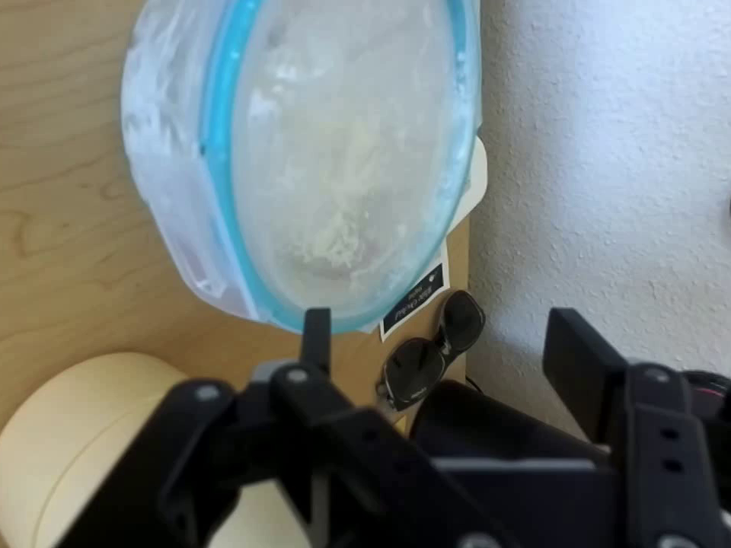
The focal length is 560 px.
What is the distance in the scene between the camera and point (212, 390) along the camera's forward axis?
4.41 inches

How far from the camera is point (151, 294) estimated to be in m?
0.249

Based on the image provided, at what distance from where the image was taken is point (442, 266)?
0.469 metres

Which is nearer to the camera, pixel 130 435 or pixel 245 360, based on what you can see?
pixel 130 435

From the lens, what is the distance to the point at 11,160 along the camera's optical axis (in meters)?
0.187

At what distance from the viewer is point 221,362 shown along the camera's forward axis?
0.297 m

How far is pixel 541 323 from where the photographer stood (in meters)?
0.624

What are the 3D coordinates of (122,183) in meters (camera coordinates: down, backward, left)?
(-0.037, -0.221, 0.098)

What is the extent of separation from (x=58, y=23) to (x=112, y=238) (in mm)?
81

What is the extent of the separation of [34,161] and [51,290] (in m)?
0.051

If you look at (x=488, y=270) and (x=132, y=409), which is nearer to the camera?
(x=132, y=409)

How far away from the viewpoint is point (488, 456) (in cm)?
47.1

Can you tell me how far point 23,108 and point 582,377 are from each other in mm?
195

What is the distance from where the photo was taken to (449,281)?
48.7cm

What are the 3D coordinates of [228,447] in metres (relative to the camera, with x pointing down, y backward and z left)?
(0.035, -0.111, 0.027)

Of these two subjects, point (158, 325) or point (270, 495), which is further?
point (158, 325)

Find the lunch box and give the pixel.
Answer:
[346, 152]

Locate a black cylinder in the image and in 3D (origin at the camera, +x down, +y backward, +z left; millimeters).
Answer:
(484, 422), at (130, -493, -103)

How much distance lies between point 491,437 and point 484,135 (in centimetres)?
28.5
